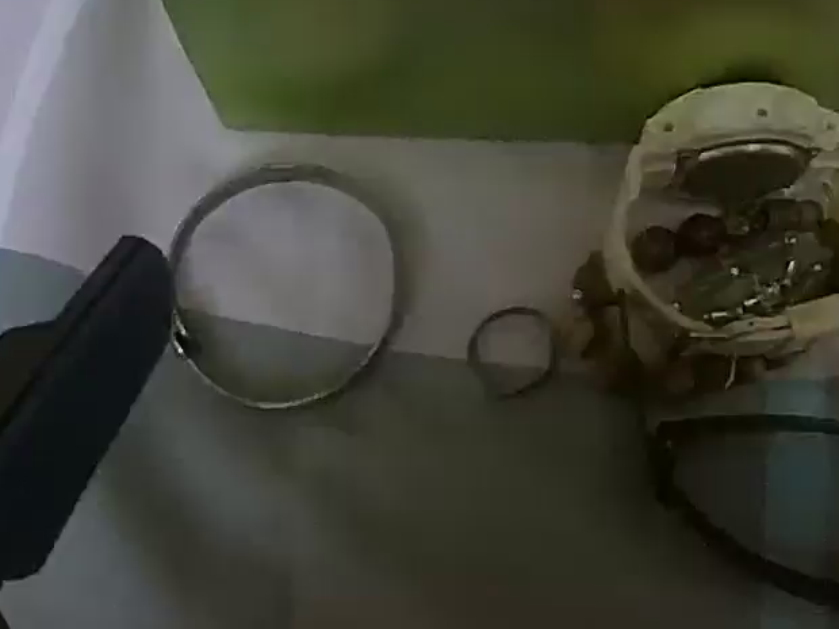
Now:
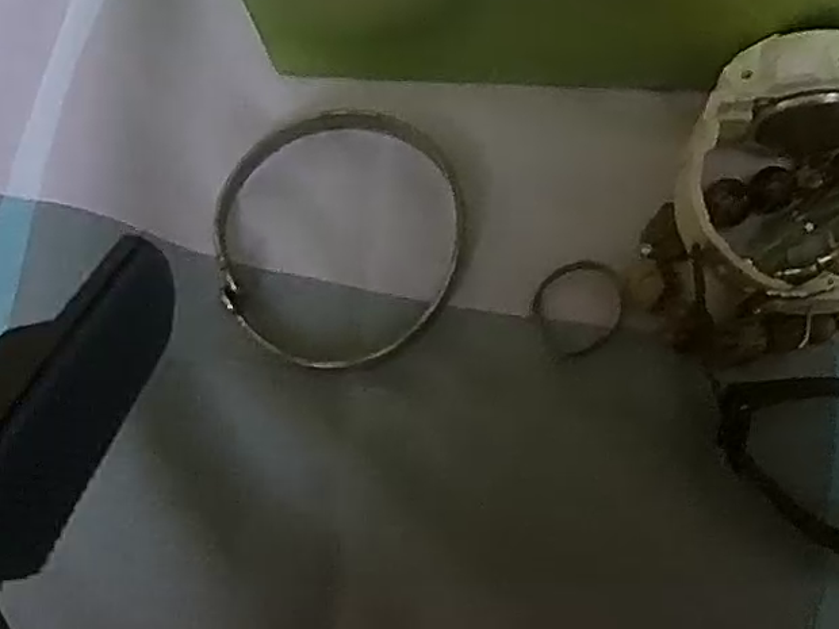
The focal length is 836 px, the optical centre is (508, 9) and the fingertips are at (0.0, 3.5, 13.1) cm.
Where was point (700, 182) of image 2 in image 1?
[624, 231]
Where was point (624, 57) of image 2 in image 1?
[554, 111]
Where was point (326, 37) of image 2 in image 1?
[270, 93]
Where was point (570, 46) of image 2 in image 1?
[501, 102]
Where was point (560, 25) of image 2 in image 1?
[490, 82]
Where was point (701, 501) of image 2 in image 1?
[635, 535]
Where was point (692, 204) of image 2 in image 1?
[617, 253]
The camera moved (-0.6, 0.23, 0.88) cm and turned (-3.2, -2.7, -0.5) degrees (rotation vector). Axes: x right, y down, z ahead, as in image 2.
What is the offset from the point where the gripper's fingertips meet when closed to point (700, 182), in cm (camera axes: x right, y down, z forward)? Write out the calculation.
In image 1: (624, 231)
Lens distortion: small
With the camera's turn undone = (624, 231) rotated by (3.2, 2.7, 0.5) degrees = (661, 184)
Disparity in x = 661 − 700 = -39 px
Pixels from centre = 661 − 508 = 153 px
Depth = (focal length × move right − pixels from centre × move ahead) ÷ disparity = (836 × (-0.6) − 153 × 0.88) ÷ (-39) = (-501.6 − 134.64) ÷ (-39) = -636.24 ÷ (-39) = 16.3 cm
Right of the camera ≈ 3.9 cm
Down from the camera ≈ 3.5 cm
Offset = (right, down, depth) − fingertips = (3.9, 3.5, 16.3) − (0.0, 3.5, 13.1) = (3.9, 0.0, 3.2) cm
Between the fingers? no
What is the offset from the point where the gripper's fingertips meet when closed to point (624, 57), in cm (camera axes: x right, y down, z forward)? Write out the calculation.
In image 1: (554, 111)
Lens distortion: small
With the camera's turn undone = (554, 111) rotated by (3.2, 2.7, 0.5) degrees = (593, 65)
Disparity in x = 593 − 624 = -31 px
Pixels from centre = 593 − 508 = 85 px
Depth = (focal length × move right − pixels from centre × move ahead) ÷ disparity = (836 × (-0.6) − 85 × 0.88) ÷ (-31) = (-501.6 − 74.8) ÷ (-31) = -576.4 ÷ (-31) = 18.6 cm
Right of the camera = (x − centre x) × depth ÷ focal length = (624 − 508) × 18.6 ÷ 836 = 2.6 cm
Down from the camera = (y − centre y) × depth ÷ focal length = (57 − 9) × 18.6 ÷ 836 = 1.1 cm
Offset = (right, down, depth) − fingertips = (2.6, 1.1, 18.6) − (0.0, 3.5, 13.1) = (2.6, -2.4, 5.5) cm
Between the fingers? no
